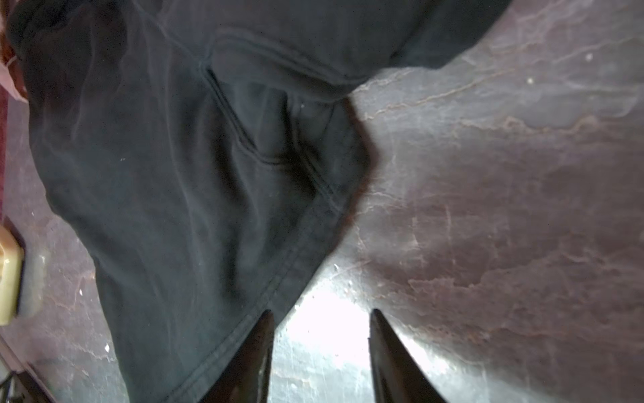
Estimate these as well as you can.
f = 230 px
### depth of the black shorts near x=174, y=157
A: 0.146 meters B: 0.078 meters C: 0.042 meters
A

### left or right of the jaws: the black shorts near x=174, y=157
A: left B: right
A

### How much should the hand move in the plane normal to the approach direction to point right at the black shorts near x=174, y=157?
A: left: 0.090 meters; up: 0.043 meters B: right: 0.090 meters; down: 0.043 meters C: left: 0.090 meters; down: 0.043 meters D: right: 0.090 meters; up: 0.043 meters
A

